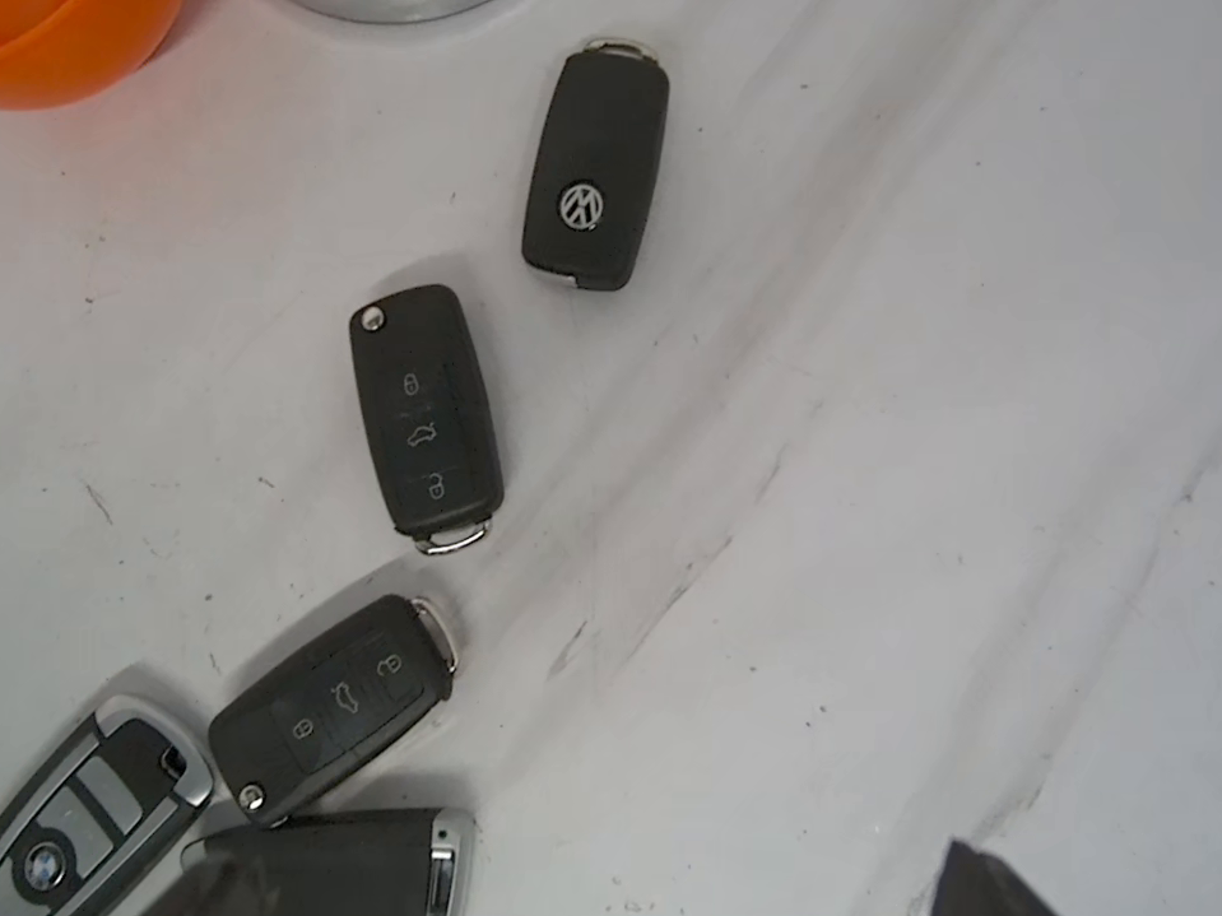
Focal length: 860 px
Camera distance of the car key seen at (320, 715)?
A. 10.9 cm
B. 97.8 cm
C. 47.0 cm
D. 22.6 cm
D
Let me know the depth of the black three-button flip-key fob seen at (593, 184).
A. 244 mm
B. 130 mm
A
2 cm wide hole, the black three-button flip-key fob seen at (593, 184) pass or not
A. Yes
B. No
B
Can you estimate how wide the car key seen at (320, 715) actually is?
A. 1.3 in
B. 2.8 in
A
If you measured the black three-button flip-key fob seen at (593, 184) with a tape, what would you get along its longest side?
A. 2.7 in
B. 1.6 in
A
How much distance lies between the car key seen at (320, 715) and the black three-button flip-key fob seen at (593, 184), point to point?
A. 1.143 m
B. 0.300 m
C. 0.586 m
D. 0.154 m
D
